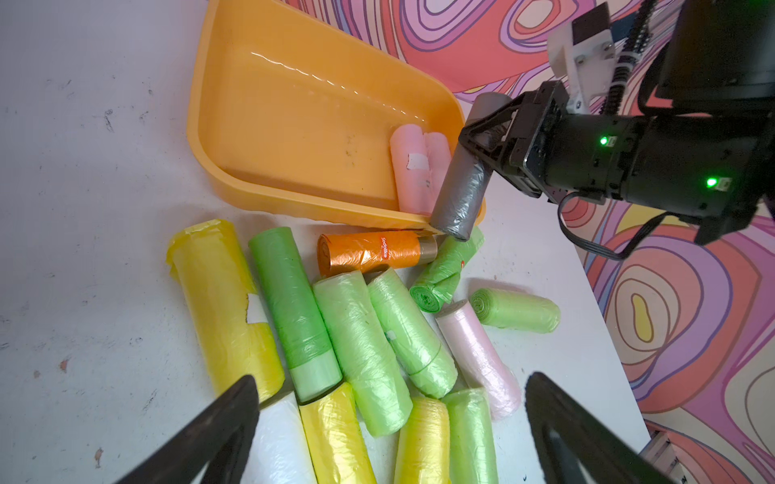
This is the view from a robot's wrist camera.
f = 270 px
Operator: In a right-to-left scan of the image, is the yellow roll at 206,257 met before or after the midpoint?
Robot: After.
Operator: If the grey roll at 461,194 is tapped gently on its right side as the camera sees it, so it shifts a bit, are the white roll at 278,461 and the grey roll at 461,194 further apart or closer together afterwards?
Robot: Closer together.
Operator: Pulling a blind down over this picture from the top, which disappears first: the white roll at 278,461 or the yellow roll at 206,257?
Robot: The yellow roll.
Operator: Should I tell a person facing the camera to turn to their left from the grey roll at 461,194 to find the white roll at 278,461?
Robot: No.
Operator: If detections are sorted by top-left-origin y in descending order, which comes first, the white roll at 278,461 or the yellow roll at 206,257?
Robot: The white roll.
